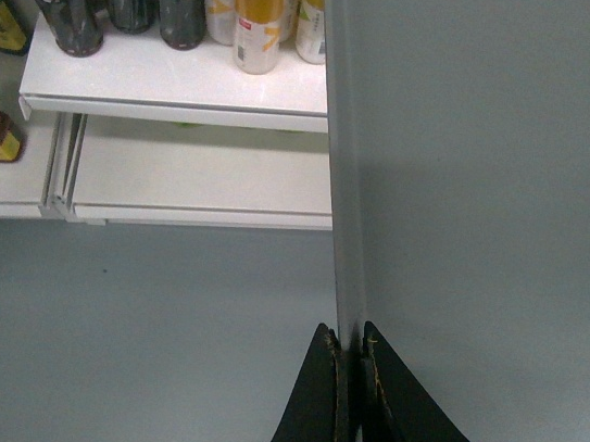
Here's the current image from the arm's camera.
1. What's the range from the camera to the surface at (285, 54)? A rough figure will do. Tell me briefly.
669 millimetres from the camera.
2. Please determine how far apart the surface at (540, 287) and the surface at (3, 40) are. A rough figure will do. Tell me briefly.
1000 millimetres or so.
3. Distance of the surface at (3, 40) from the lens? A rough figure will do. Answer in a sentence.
It's 833 millimetres away.
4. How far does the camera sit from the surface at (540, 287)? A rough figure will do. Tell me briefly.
Depth: 110 millimetres.
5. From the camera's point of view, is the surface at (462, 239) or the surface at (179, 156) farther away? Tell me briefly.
Farther: the surface at (179, 156)
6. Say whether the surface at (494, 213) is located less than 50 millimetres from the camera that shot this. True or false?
false
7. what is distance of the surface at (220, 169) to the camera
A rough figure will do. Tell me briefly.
Approximately 882 millimetres.
